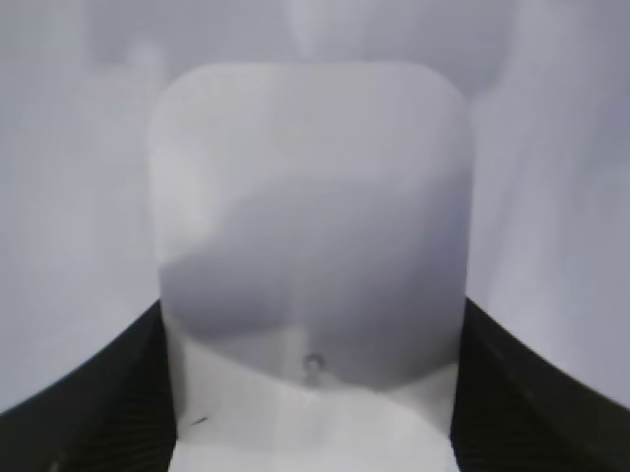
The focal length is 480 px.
Looking at this photo, what's the depth of the eraser at [309, 197]? (in centimeters) -> 9.5
how far apart the point at [274, 413] and the eraser at [309, 197]
(in centimeters) -> 4.8
What distance is the point at [293, 61] from the camera at? (in centimeters) -> 16.2
How far does the point at [308, 219] sit from the point at [457, 94]? (in centimeters) -> 10.5
Does the camera see the point at [308, 219] from a shorter distance than the point at [457, 94]? Reply YES or NO. -> YES
